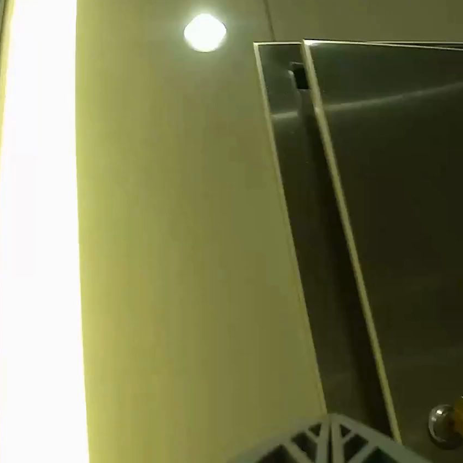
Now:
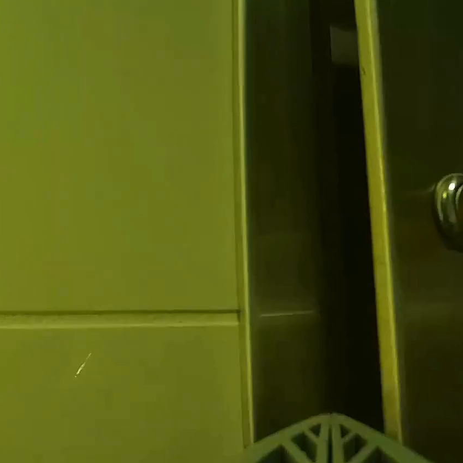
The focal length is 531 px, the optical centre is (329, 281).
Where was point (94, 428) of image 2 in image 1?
out of view
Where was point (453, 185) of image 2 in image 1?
[437, 412]
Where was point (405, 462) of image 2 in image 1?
on the gripper
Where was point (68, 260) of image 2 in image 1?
out of view
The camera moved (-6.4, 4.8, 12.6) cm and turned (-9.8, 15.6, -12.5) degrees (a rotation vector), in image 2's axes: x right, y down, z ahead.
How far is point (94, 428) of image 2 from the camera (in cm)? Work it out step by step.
In image 1: out of view, so can't triangulate
Depth by eye ≈ 12.5 cm
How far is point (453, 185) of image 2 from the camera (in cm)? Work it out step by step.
In image 1: (437, 412)
Lens distortion: small
Without the rotation = (437, 412) rotated by (9.8, -15.6, 12.5) degrees = (271, 322)
Parallax in x = 271 − 453 = -182 px
Pixels from centre = 271 − 329 = -58 px
Depth = (focal length × move right − pixels from centre × move ahead) / parallax = (531 × (-6.4) − (-58) × 12.6) / (-182) = (-3398.4 − (-730.8)) / (-182) = -2667.6 / (-182) = 14.7 cm
